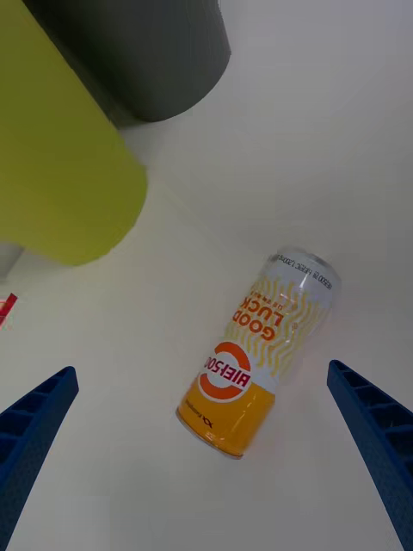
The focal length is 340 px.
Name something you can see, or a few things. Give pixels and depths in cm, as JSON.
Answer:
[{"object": "can", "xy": [256, 349], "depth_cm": 20.7}]

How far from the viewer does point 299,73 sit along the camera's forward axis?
0.343 metres

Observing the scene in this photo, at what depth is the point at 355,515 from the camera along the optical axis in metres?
0.188

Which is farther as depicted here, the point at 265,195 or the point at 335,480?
the point at 265,195

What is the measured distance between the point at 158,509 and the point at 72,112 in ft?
1.035

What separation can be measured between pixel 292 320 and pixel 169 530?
16.9cm

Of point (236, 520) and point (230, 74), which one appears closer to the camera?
point (236, 520)

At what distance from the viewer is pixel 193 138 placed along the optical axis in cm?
38.0

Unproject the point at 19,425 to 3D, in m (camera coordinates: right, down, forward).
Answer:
(-0.060, 0.048, 0.107)

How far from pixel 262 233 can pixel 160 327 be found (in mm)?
122

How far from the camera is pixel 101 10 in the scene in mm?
299

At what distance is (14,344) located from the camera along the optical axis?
0.383 metres

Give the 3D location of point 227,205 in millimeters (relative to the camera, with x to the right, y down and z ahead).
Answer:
(21, -68, 321)

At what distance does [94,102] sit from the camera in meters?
0.315

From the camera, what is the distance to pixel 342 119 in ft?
0.983

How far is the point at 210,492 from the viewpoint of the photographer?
0.230 meters

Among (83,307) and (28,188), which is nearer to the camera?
(28,188)

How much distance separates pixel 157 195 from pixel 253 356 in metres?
0.229
